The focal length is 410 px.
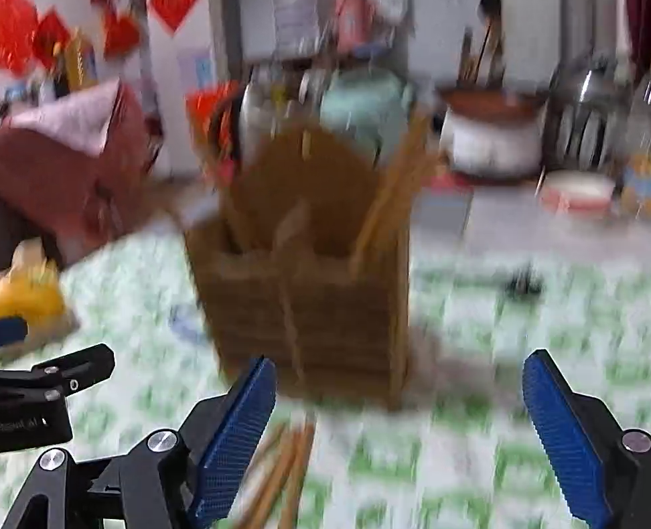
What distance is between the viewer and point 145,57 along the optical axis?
2.55 meters

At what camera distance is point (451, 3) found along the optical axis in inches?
74.56

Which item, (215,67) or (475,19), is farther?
(215,67)

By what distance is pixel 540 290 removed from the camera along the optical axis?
15.35 inches

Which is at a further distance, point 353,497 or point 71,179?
point 71,179

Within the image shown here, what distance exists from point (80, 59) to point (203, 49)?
86.9 cm

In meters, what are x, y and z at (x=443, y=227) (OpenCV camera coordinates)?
(0.182, -0.058, 0.618)

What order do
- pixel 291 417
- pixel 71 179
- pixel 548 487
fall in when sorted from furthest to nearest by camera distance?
1. pixel 71 179
2. pixel 291 417
3. pixel 548 487

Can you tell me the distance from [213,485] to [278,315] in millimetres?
200

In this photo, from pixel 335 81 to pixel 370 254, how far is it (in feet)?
2.54

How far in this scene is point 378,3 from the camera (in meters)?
1.92

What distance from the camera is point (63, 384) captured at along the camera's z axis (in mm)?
148

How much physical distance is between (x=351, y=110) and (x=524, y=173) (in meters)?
0.38

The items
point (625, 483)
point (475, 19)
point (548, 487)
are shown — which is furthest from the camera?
point (475, 19)

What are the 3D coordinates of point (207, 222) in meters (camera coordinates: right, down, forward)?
(-0.085, -0.029, 0.285)

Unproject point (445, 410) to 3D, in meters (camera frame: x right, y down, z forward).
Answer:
(0.082, 0.105, 0.272)

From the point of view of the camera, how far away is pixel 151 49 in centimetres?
226.3

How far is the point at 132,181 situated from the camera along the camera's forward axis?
2.02m

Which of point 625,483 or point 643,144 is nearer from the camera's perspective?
point 625,483

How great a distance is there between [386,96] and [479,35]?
1.62 meters

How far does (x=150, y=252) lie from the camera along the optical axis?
0.62 m

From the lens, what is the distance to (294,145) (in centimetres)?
28.0

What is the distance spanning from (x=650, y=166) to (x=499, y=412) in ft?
1.73
